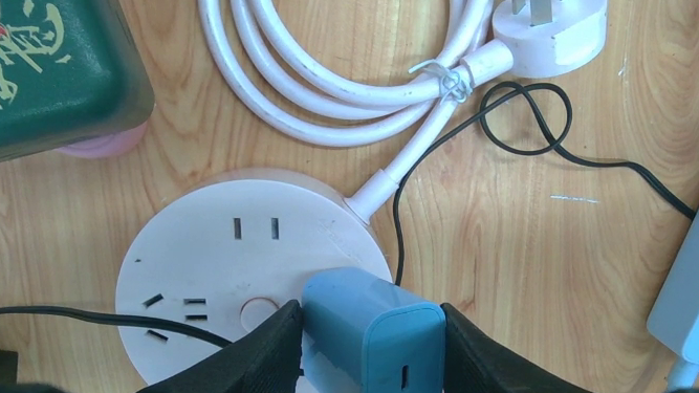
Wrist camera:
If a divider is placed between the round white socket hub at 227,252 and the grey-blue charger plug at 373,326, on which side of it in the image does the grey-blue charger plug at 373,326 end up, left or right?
right
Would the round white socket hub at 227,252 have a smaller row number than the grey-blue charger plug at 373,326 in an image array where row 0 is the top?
yes
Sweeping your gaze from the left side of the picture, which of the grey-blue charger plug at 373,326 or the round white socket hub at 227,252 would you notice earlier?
the round white socket hub
